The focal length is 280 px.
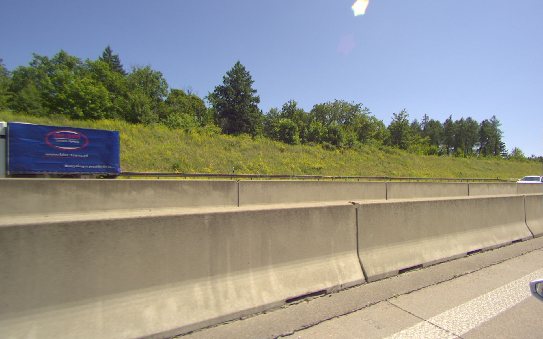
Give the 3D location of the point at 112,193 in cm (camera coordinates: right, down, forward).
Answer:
(-336, 44, 581)

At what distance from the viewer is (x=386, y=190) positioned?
10497 millimetres

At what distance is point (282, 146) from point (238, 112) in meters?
31.0

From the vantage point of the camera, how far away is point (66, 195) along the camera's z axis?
5.37 m

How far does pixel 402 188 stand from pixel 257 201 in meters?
6.43

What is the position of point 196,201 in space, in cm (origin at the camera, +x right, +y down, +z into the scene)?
(-185, 70, 670)

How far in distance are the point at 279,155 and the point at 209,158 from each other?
401 inches

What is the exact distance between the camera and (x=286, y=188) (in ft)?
26.6

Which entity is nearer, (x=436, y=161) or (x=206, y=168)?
(x=206, y=168)

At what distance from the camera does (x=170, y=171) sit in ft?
82.2

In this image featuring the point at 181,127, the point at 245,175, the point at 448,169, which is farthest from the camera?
the point at 448,169

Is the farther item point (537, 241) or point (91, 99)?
point (91, 99)

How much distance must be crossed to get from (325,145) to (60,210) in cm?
4148

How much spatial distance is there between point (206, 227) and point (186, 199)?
410 cm

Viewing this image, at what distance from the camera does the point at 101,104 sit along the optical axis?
29.6m

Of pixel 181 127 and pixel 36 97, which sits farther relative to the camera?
pixel 181 127

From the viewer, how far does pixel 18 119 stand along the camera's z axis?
2444cm

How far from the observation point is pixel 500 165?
73.2 meters

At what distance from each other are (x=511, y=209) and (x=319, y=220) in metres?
6.04

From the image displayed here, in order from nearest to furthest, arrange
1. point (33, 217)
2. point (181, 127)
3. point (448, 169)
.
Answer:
point (33, 217) → point (181, 127) → point (448, 169)

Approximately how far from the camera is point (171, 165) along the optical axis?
2622 centimetres

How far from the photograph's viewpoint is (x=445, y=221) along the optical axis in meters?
5.07

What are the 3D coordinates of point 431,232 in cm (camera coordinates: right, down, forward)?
(273, 102, 480)
